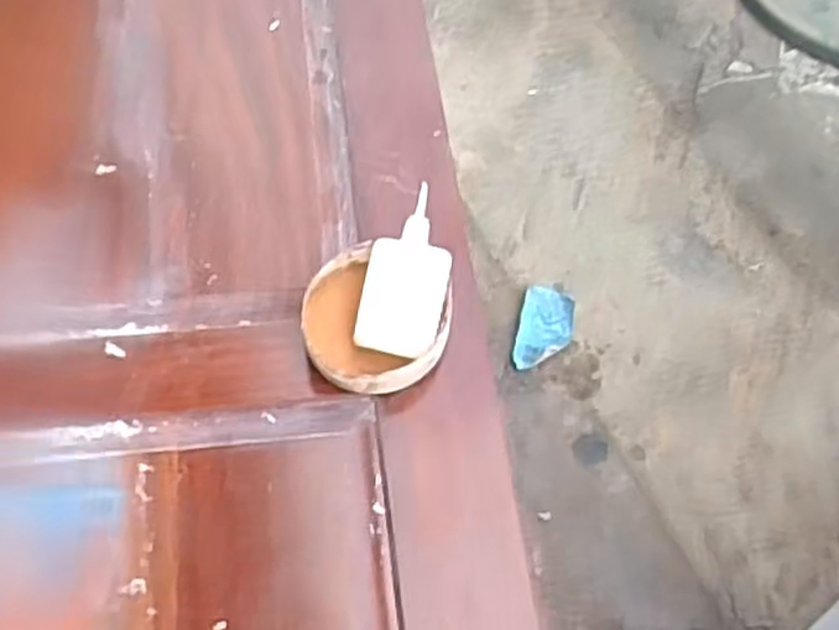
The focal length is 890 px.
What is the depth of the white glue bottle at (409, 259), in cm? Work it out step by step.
Edge pixels: (426, 181), (389, 355)
Physical size: about 11.6 cm
Size in pixels = sqrt((426 - 389)^2 + (355 - 181)^2) = 178 px
Depth = focal length * physical size / size in pixels = 890 * 11.6 / 178 = 58.0 cm
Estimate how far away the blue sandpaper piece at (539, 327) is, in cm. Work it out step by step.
Edge pixels: (544, 285), (525, 370)
Physical size: about 10.8 cm
Size in pixels = sqrt((544 - 525)^2 + (370 - 285)^2) = 87 px
Depth = focal length * physical size / size in pixels = 890 * 10.8 / 87 = 110.5 cm
